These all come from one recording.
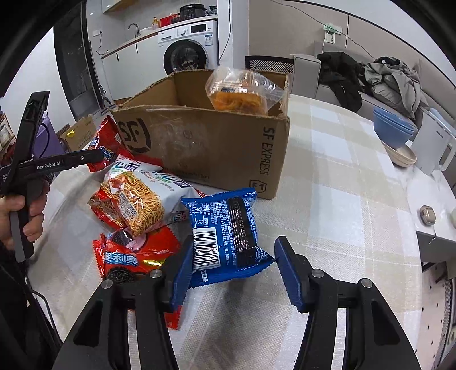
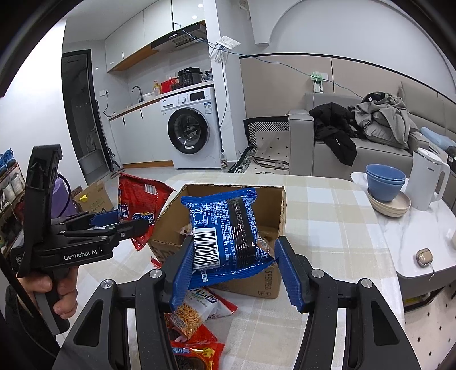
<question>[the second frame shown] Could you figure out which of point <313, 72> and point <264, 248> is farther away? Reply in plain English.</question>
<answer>The more distant is point <313, 72>.</answer>
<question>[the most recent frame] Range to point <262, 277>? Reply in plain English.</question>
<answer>8.3 inches, roughly.</answer>
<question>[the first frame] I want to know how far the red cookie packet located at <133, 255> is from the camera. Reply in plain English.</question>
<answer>4.8 inches.</answer>
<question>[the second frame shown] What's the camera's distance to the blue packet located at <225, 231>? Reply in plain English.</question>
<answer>The camera is 4.6 inches from the blue packet located at <225, 231>.</answer>
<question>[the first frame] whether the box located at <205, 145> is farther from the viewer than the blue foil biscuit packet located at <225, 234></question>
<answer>Yes.</answer>
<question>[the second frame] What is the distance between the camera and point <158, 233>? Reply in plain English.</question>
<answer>11.1 inches, roughly.</answer>
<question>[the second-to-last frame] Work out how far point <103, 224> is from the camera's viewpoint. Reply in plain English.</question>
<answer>Looks like 7.2 inches.</answer>
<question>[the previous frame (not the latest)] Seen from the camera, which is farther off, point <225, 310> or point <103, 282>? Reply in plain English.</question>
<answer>Point <225, 310> is further away.</answer>
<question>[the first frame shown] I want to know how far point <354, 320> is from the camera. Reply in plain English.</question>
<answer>I'd say 1.9 inches.</answer>
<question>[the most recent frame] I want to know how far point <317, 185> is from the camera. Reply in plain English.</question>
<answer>Looks like 21.0 inches.</answer>
